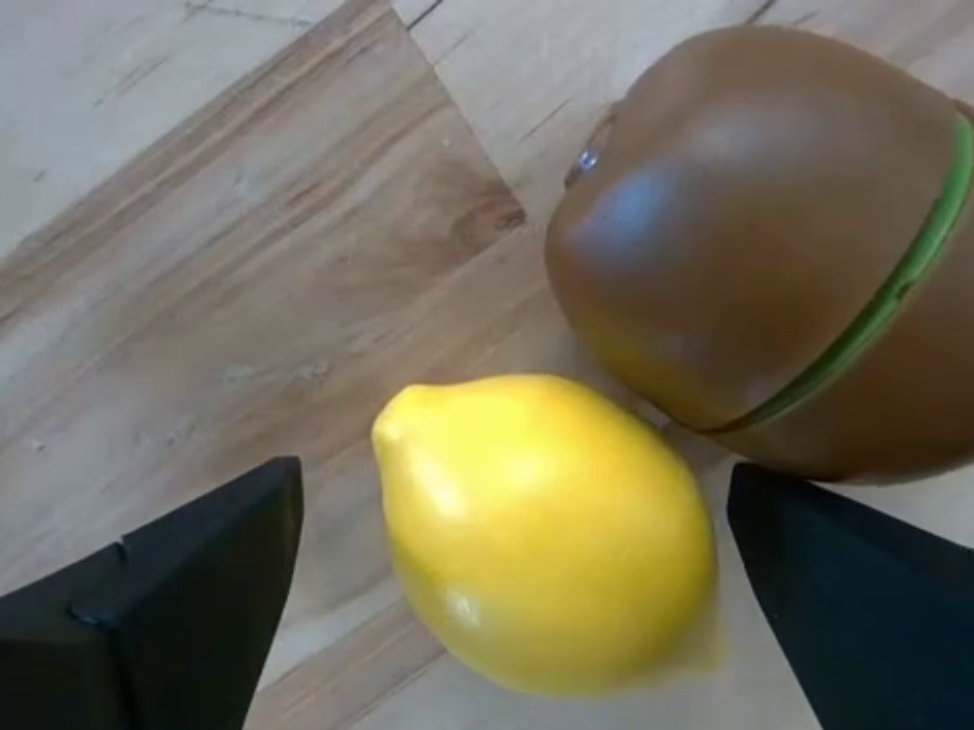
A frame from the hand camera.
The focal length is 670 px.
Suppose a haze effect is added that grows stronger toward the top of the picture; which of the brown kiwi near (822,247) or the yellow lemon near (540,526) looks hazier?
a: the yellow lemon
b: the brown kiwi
b
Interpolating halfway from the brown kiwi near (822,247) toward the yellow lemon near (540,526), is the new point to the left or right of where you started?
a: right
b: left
b
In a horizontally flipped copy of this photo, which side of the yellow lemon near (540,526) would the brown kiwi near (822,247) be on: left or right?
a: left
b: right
a
